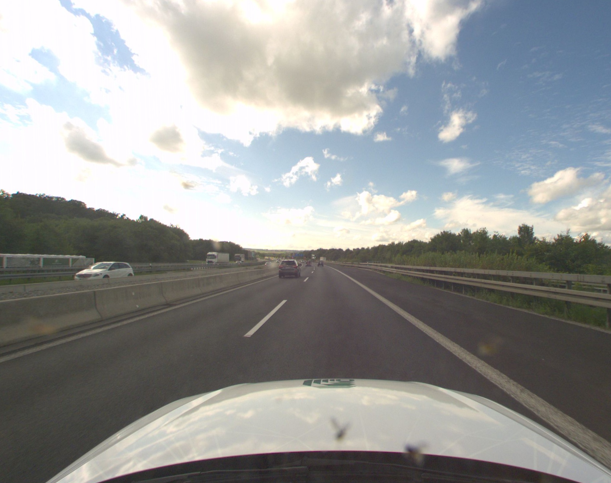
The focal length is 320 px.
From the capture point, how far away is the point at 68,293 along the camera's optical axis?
955 centimetres

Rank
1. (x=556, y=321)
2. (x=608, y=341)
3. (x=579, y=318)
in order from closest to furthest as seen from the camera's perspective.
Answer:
1. (x=608, y=341)
2. (x=556, y=321)
3. (x=579, y=318)

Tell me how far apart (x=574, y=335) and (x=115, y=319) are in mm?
11160

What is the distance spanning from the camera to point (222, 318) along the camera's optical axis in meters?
8.84

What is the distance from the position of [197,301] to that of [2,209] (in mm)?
45987

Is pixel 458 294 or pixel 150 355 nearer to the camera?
pixel 150 355

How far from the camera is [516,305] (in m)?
10.2

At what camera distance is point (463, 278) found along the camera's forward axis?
46.9ft

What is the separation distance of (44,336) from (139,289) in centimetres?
400

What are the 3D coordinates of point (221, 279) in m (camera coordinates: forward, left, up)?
(19.44, 5.03, -2.32)

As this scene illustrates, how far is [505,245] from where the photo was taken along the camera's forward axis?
65.2 meters

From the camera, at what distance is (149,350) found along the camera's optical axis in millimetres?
5628

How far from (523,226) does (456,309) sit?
75064mm

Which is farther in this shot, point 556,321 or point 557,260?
point 557,260

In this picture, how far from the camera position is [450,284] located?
55.0ft

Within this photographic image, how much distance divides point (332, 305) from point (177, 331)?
17.0ft

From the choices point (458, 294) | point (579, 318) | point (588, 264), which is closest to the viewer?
point (579, 318)

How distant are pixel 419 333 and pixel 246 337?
139 inches

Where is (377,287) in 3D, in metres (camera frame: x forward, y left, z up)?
(17.59, -4.14, -2.58)

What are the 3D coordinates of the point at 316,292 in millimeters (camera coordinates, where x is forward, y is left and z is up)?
(15232, -589, -2451)

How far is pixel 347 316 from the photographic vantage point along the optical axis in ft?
27.7

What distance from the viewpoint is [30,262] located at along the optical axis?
29560 millimetres

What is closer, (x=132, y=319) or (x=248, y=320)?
(x=248, y=320)
